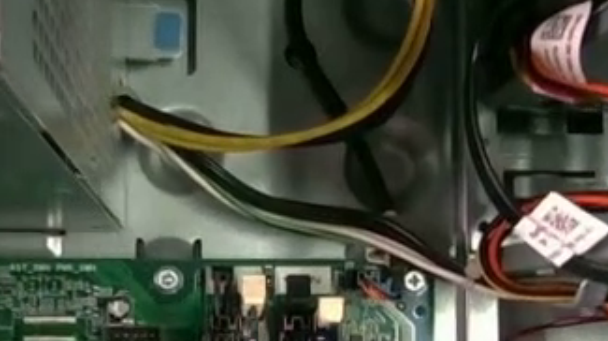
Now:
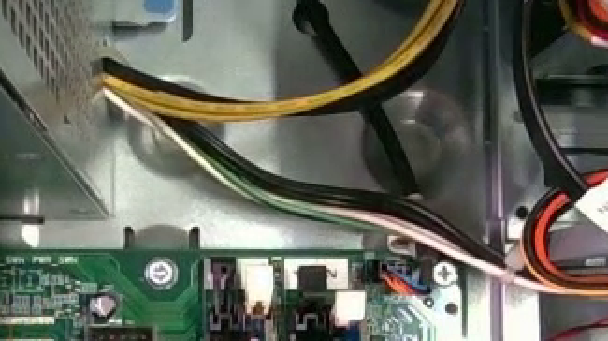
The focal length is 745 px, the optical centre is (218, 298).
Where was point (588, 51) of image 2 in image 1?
[533, 94]
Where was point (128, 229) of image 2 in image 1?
[139, 241]
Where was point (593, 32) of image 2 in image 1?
[534, 82]
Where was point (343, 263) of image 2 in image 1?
[327, 271]
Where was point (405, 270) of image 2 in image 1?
[379, 279]
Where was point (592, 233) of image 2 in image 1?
[531, 251]
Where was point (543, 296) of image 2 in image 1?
[501, 301]
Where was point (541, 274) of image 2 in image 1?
[495, 283]
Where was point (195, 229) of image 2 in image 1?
[198, 241]
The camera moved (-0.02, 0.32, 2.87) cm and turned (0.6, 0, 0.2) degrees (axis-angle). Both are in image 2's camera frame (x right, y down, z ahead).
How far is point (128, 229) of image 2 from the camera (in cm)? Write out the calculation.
Same point in image 1: (139, 241)
Lens distortion: small
Without the rotation = (139, 241) rotated by (-0.6, 0, -0.2) degrees = (139, 249)
Disparity in y = 249 - 229 = 20 px
Pixels from centre = 249 - 298 = -49 px
Depth = (focal length × move down - pixels from centre × move ahead) / disparity = (745 × 0.32 - (-49) × 2.87) / 20 = (238.4 - (-140.63)) / 20 = 379.03 / 20 = 19.0 cm
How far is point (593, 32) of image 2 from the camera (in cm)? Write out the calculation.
Same point in image 1: (534, 82)
Lens distortion: small
Without the rotation = (534, 82) rotated by (-0.6, 0, -0.2) degrees = (532, 89)
Disparity in x = 532 - 593 = -61 px
Pixels from centre = 532 - 218 = 314 px
Depth = (focal length × move right - pixels from centre × move ahead) / disparity = (745 × (-0.02) - 314 × 2.87) / (-61) = (-14.9 - 901.18) / (-61) = -916.08 / (-61) = 15.0 cm
